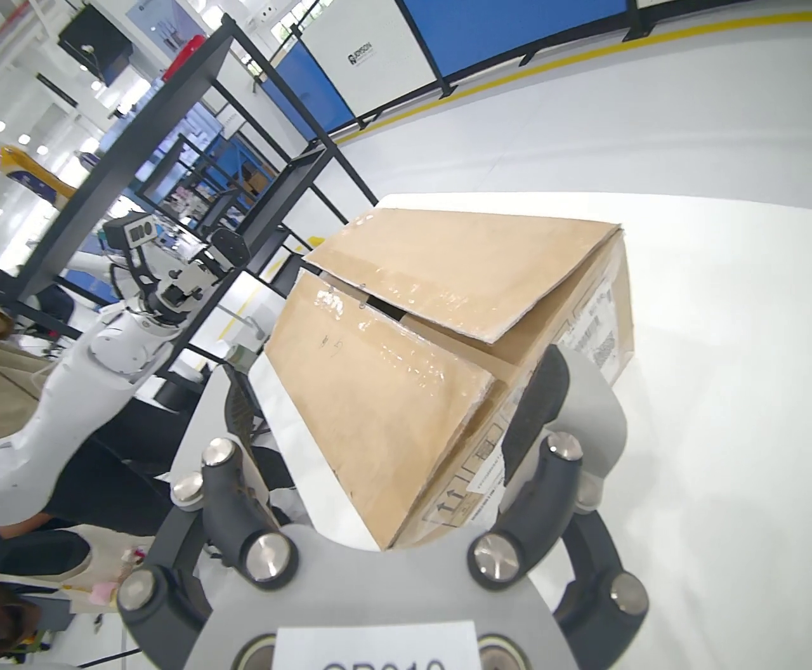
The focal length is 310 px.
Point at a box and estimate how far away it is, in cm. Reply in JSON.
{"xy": [404, 356], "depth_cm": 23.1}
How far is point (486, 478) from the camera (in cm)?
20.2
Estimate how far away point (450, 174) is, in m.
1.946
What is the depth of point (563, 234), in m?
0.206
